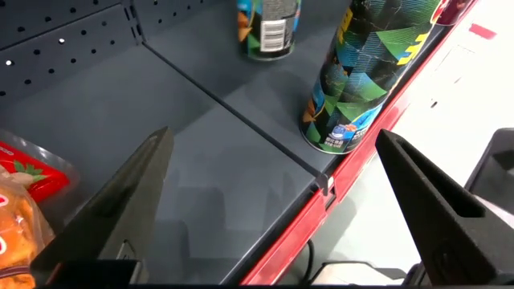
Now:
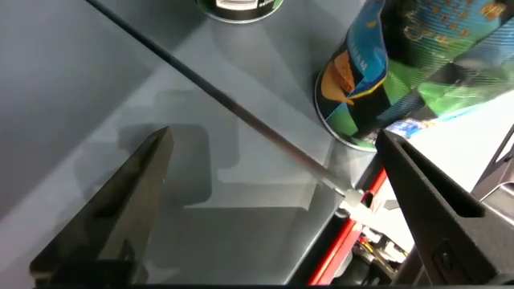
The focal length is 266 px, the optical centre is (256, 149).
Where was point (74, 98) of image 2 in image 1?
[167, 117]
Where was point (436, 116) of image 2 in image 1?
[350, 120]
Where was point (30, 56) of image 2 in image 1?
[147, 96]
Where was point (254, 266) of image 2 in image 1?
[260, 207]
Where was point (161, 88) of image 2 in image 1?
[214, 115]
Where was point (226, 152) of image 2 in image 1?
[248, 149]
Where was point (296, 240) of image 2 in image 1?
[285, 196]
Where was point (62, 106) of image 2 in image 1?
[161, 120]
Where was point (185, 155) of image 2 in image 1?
[225, 149]
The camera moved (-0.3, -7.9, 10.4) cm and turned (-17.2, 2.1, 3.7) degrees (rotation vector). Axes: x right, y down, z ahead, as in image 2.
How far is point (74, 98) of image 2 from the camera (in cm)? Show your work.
Match in image 1: (167, 117)
Lens distortion: small
Without the rotation = (167, 117) rotated by (17.2, -2.1, -3.7) degrees = (143, 36)
Shift in x = 143 - 74 = 69 px
Pixels from centre = 143 - 256 = -113 px
Depth = (focal length * move right - pixels from centre * move ahead) / shift = (266 * (-0.3) - (-113) * 10.4) / 69 = (-79.8 - (-1175.2)) / 69 = 1095.4 / 69 = 15.9 cm
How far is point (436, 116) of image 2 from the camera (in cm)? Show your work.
Match in image 1: (350, 120)
Lens distortion: small
Without the rotation = (350, 120) rotated by (17.2, -2.1, -3.7) degrees = (342, 28)
Shift in x = 342 - 436 = -94 px
Pixels from centre = 342 - 256 = 86 px
Depth = (focal length * move right - pixels from centre * move ahead) / shift = (266 * (-0.3) - 86 * 10.4) / (-94) = (-79.8 - 894.4) / (-94) = -974.2 / (-94) = 10.4 cm
